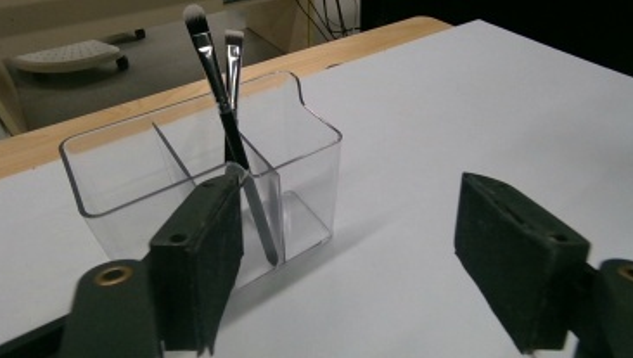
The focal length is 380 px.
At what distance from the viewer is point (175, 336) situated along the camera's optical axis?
0.071 metres

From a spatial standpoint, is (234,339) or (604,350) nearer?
(604,350)

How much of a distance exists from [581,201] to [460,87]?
18.1 cm

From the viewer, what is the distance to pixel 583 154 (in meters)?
0.336

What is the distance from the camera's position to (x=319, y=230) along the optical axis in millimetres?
246

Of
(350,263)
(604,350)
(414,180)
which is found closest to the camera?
(604,350)

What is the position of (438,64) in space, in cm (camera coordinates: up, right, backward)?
(14.0, 14.9, -45.8)

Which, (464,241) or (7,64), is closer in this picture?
(464,241)

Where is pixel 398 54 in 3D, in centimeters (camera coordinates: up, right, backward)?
(15.9, 10.4, -47.7)

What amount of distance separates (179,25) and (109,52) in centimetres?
58.2

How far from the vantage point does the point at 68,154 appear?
0.169m

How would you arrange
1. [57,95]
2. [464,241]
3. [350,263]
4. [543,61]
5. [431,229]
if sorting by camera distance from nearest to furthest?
[464,241]
[350,263]
[431,229]
[543,61]
[57,95]

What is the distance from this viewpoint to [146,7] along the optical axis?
1230 mm

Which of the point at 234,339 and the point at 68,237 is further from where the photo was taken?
the point at 68,237

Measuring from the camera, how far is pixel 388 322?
0.712ft

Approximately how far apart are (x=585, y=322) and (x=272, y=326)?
17.5 cm

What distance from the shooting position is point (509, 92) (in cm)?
41.4

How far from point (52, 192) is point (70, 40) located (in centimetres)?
113.5

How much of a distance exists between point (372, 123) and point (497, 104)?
14.2cm

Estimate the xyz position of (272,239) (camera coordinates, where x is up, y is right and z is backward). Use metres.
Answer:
(-0.035, -0.026, -0.219)

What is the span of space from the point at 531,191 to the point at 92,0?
1.321 m

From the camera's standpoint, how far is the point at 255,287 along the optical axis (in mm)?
231

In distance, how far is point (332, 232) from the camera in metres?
0.259
